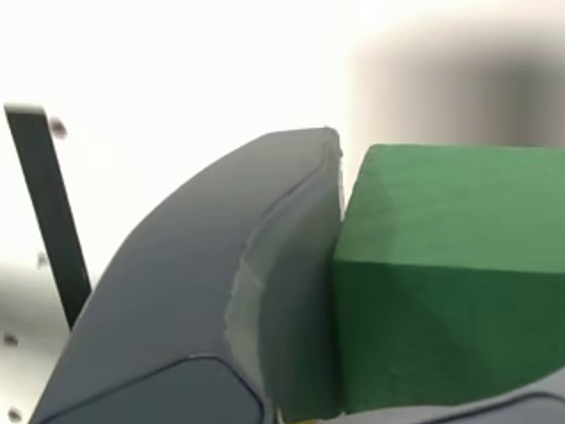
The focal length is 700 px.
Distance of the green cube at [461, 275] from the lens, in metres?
0.102 m
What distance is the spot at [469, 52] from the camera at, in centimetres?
25.5 cm
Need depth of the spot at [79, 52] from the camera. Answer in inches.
11.6 in
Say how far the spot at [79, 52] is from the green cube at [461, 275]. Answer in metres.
0.235 m
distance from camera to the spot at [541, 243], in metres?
0.103 m
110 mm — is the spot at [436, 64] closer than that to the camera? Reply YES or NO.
NO
